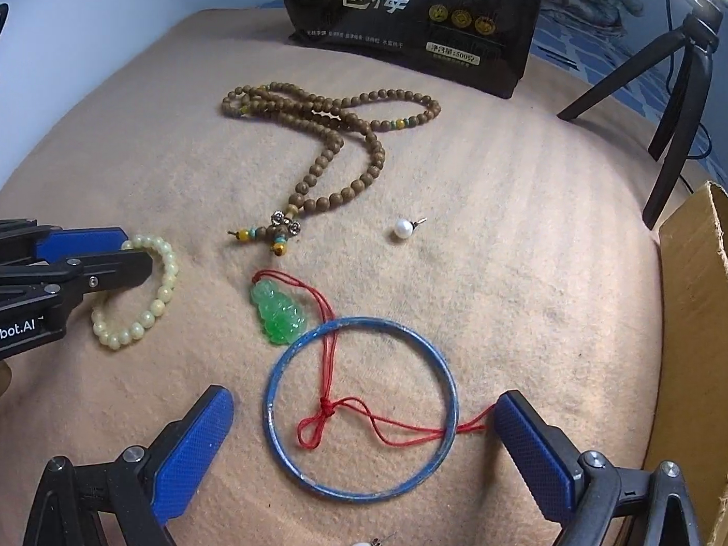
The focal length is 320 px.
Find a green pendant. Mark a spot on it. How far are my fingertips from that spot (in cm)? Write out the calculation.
Where the fingertips would meet: pixel (364, 383), depth ≈ 12.9 cm
Green pendant: pixel (282, 318), depth ≈ 12.5 cm
Forward = object depth − fingertip depth = 12.5 − 12.9 = -0.4 cm
Right of the fingertips ≈ -3.3 cm
Down from the fingertips ≈ -2.8 cm
Total distance = √(forward² + right² + down²) = √((-0.4)² + (-3.3)² + (-2.8)²) = 4.3 cm
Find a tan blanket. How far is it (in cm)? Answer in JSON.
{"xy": [529, 275], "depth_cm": 13.4}
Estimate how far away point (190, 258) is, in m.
0.138
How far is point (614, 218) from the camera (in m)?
0.154
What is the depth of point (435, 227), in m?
0.145
